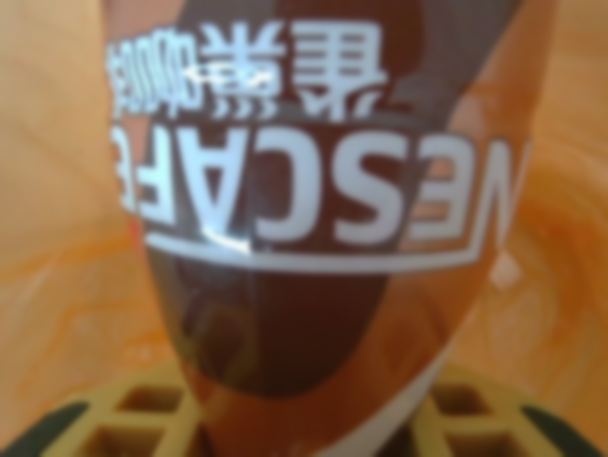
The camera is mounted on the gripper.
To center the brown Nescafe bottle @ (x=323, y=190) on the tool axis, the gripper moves 2mm to the right and 56mm up.
